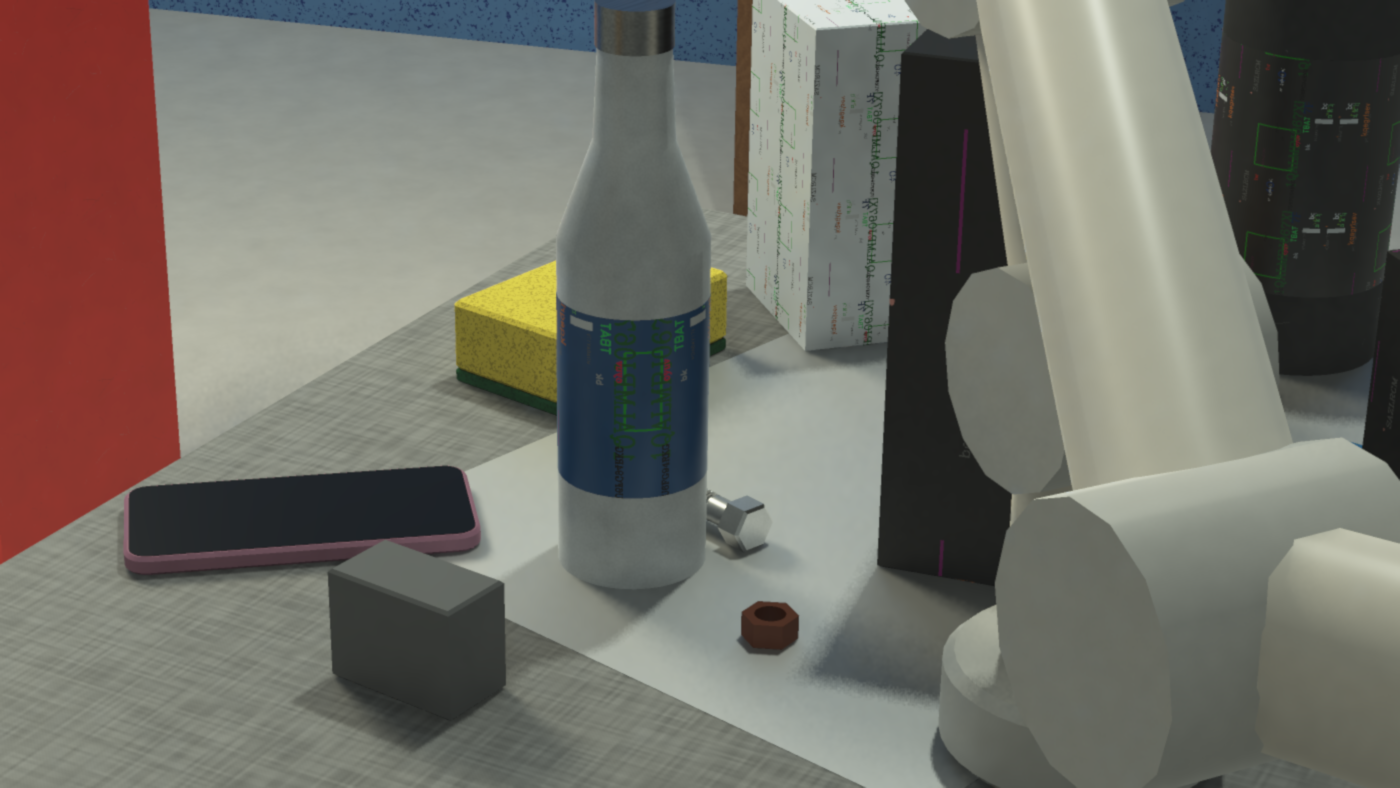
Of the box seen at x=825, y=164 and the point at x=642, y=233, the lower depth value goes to the point at x=642, y=233.
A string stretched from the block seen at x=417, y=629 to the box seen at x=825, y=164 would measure 384 mm.
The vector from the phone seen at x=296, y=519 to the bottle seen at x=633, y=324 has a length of 179 mm.
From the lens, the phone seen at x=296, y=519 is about 1075 mm away.
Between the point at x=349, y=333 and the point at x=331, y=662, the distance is 1970 mm.
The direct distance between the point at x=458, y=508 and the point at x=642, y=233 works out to 167 mm.
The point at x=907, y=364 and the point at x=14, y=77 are 1396 mm apart.
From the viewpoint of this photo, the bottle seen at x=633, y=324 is 996 mm away.
